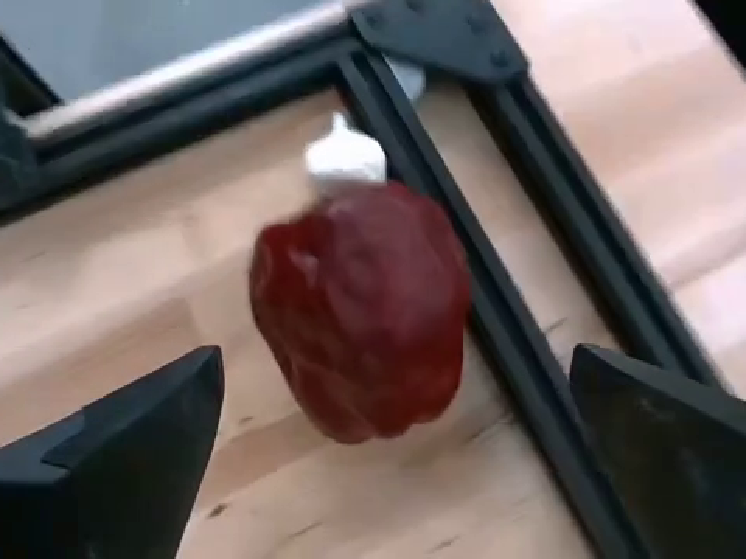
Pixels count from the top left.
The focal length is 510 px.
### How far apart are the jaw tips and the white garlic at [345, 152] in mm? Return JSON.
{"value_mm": 117}

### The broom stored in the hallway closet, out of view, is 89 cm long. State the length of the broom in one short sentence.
The broom is 89 cm long.

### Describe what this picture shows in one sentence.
A dark red, lumpy object resembling a bell pepper and a small white garlic-like bulb sit on a light wooden surface beside black metal rails, with two dark gripper fingers at the lower edges.

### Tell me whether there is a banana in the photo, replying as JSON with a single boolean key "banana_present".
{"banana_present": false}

